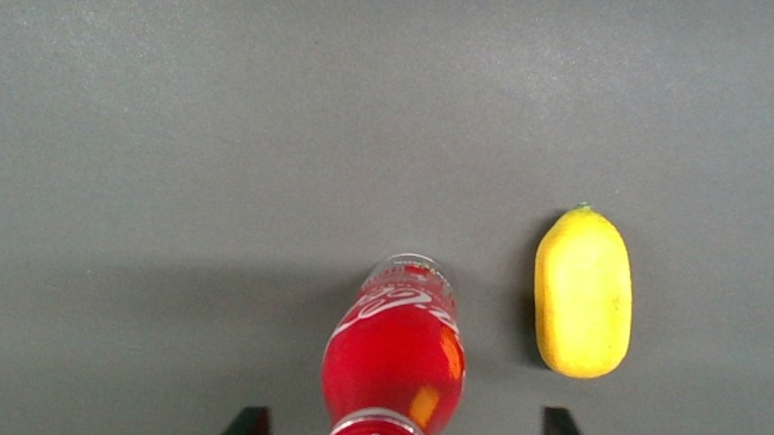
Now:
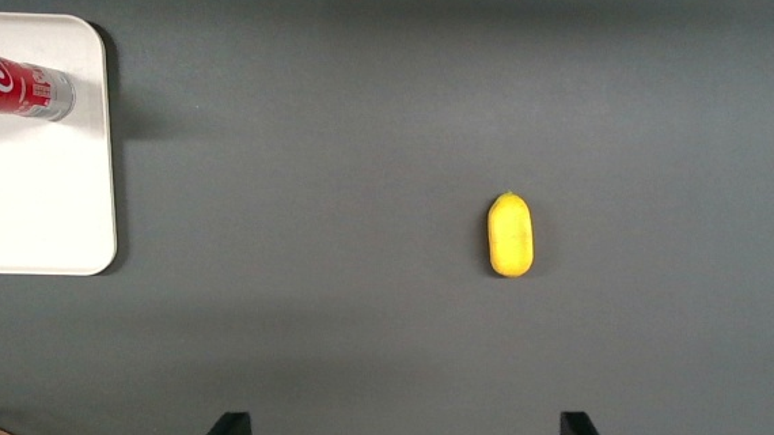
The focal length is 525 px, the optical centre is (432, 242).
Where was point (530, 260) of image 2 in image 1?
[623, 350]
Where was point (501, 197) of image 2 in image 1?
[569, 217]
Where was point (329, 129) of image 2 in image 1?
[232, 65]
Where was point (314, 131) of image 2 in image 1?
[203, 66]
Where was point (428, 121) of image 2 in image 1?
[429, 58]
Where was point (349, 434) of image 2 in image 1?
out of view
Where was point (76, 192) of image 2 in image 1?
out of view
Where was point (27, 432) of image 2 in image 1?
out of view
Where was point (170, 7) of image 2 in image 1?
out of view
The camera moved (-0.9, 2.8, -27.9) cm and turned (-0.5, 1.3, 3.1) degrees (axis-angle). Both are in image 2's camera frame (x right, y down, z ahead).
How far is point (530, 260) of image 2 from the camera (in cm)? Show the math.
Match in image 1: (623, 350)
Lens distortion: small
Without the rotation = (623, 350) rotated by (0.5, -1.3, -3.1) degrees = (615, 334)
Parallax in x = 615 - 530 = 85 px
Pixels from centre = 615 - 432 = 183 px
Depth = (focal length * move right - pixels from centre * move ahead) / parallax = (525 * (-0.9) - 183 * (-27.9)) / 85 = (-472.5 - (-5105.7)) / 85 = 4633.2 / 85 = 54.5 cm
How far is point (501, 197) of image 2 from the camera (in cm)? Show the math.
Match in image 1: (569, 217)
Lens distortion: small
Without the rotation = (569, 217) rotated by (0.5, -1.3, -3.1) degrees = (555, 206)
Parallax in x = 555 - 501 = 54 px
Pixels from centre = 555 - 432 = 123 px
Depth = (focal length * move right - pixels from centre * move ahead) / parallax = (525 * (-0.9) - 123 * (-27.9)) / 54 = (-472.5 - (-3431.7)) / 54 = 2959.2 / 54 = 54.8 cm
